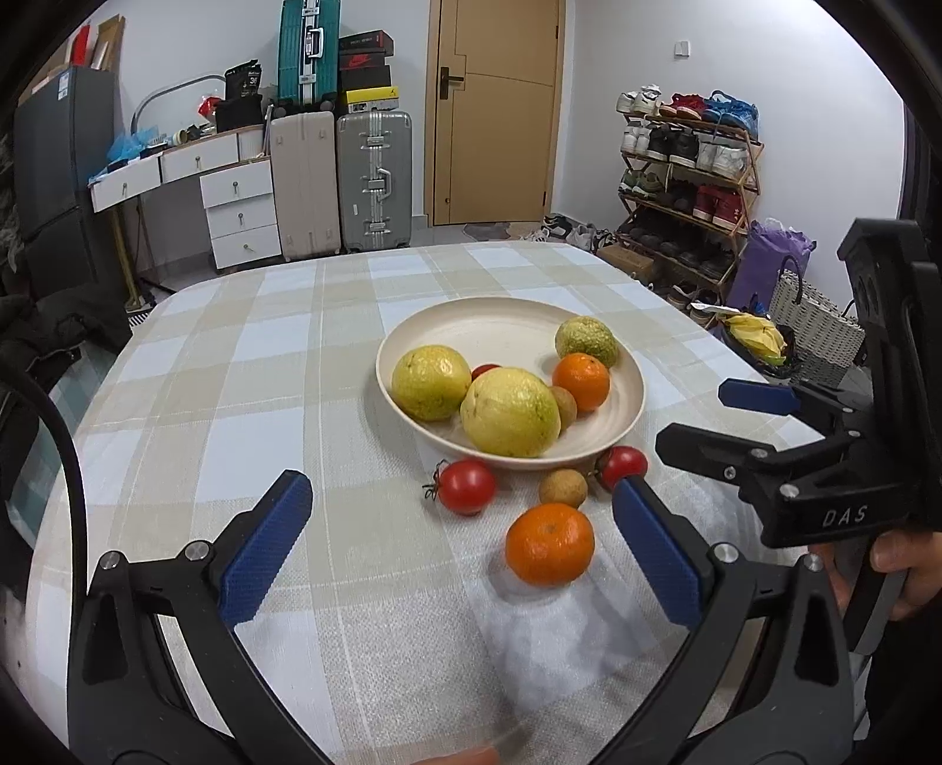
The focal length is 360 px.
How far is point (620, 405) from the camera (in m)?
0.249
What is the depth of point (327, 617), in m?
0.132
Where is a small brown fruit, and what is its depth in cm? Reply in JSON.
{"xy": [567, 487], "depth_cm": 17.6}
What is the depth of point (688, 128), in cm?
106.3
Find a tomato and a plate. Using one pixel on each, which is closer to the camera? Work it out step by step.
Tomato: at (465, 484), depth ≈ 17.3 cm
Plate: at (492, 330), depth ≈ 32.6 cm
Depths: 17.3 < 32.6
Closer to the camera: tomato
